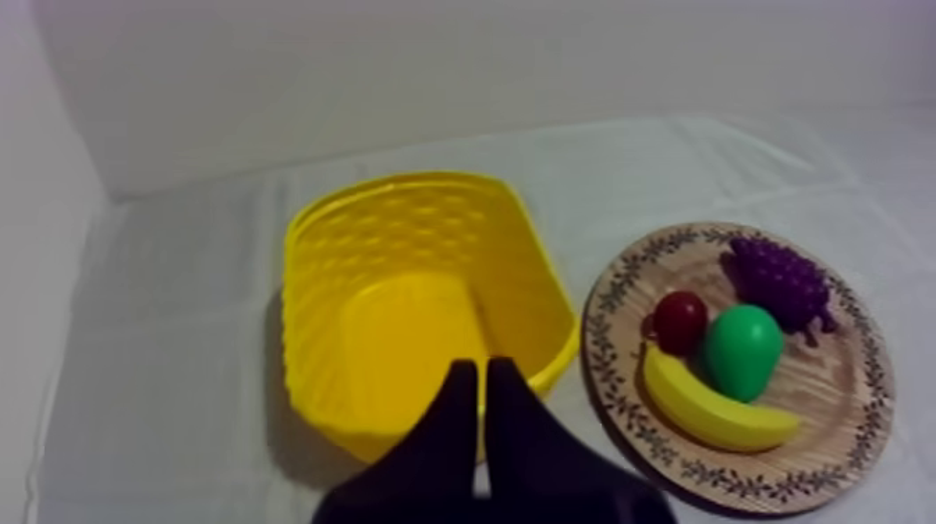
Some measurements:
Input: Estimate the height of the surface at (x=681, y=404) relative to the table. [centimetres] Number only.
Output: 3.0
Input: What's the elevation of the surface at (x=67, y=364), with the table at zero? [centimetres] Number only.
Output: 0.0
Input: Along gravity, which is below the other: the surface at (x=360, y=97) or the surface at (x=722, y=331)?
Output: surface at (x=722, y=331)
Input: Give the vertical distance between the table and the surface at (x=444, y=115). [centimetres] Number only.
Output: 3.1
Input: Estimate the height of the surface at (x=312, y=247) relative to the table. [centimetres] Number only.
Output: 7.7
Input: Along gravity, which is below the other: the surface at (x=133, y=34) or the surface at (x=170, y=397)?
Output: surface at (x=170, y=397)
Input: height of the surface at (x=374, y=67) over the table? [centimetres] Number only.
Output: 10.9
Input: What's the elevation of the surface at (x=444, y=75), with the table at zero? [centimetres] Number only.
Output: 8.6
